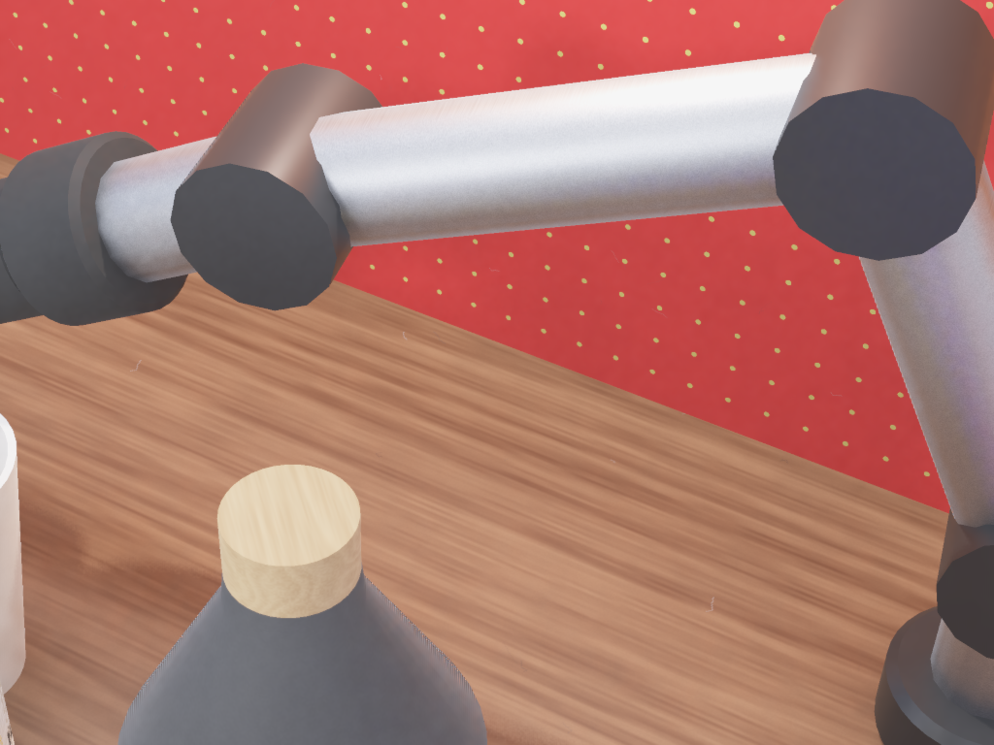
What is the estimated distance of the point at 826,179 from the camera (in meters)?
0.572

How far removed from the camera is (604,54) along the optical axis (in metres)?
0.792

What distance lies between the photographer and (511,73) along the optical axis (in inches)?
32.37

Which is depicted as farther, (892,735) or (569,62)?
(569,62)

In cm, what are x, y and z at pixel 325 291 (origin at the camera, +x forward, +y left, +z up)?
(95.0, 8.6, 4.1)

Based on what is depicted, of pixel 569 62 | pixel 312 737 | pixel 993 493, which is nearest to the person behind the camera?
pixel 312 737

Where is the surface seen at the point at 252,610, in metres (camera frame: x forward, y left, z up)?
(0.400, 0.051, -0.050)

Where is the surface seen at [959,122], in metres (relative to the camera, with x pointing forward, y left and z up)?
(0.551, -0.135, 0.073)

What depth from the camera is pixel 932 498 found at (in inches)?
33.23

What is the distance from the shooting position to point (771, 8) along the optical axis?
739 mm

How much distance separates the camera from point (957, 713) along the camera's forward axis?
0.715 m

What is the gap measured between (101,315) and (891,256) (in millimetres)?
297

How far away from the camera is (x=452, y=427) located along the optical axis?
877mm

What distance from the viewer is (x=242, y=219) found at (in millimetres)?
643

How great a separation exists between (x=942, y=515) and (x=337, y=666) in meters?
0.494

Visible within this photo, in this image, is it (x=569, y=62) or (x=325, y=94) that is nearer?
(x=325, y=94)

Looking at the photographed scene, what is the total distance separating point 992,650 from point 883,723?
0.254 feet

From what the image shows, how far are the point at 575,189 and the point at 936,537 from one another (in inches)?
12.13

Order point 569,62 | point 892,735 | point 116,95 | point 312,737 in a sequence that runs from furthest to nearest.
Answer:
point 116,95 → point 569,62 → point 892,735 → point 312,737

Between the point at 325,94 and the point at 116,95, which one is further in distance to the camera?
the point at 116,95

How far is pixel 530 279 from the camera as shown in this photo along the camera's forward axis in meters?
0.888

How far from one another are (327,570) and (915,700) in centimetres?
38.8

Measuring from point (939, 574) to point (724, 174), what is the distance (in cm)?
17.4
